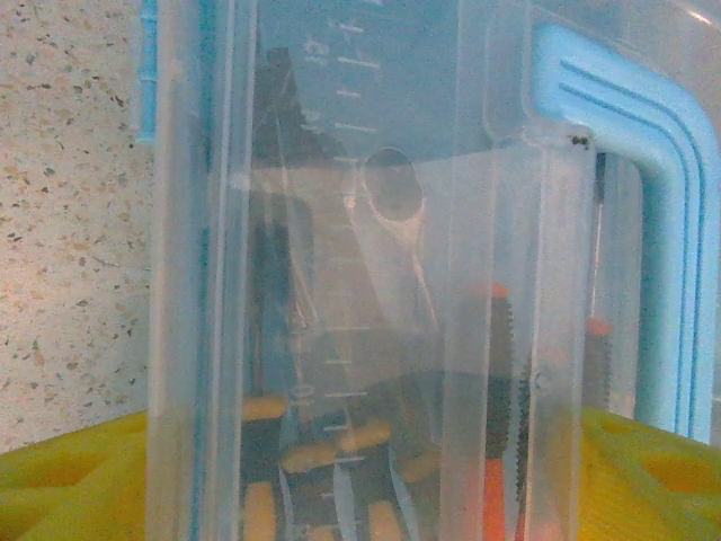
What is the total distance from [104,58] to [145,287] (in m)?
0.086

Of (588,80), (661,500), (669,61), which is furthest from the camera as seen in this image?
(669,61)

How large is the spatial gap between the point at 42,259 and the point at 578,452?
17.4cm

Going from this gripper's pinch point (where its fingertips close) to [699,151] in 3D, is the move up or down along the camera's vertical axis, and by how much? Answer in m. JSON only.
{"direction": "up", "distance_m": 0.059}

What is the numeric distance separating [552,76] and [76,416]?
0.601 feet

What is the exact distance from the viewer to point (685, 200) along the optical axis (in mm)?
90

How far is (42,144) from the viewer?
0.502 feet

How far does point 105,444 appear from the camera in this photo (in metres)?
0.072

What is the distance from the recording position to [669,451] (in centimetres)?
7.0

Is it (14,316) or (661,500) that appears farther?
(14,316)

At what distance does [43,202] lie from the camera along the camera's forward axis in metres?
0.154

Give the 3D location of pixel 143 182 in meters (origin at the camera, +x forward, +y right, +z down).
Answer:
(0.165, -0.082, -0.033)

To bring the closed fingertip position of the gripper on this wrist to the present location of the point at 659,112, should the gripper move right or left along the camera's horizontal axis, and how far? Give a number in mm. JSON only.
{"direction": "right", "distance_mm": 59}

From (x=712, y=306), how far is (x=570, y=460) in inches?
1.78

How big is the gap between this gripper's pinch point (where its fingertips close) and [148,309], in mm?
112

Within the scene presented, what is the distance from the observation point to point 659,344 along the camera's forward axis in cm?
9.0

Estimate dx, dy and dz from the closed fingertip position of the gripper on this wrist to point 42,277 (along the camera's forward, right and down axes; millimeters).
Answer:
(61, -114, -31)

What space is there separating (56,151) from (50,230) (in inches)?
1.11

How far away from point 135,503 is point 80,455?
12 mm

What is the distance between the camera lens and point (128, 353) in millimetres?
164

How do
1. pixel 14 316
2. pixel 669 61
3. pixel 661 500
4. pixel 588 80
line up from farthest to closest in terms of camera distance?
1. pixel 669 61
2. pixel 14 316
3. pixel 588 80
4. pixel 661 500

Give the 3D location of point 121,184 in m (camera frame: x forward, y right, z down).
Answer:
(0.162, -0.089, -0.032)

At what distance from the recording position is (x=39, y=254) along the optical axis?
154 millimetres

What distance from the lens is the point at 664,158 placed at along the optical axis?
8.7 cm

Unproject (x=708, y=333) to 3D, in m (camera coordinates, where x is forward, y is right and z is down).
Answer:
(0.091, 0.073, 0.013)

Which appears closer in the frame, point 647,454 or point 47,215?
point 647,454

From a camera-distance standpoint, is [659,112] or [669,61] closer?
[659,112]
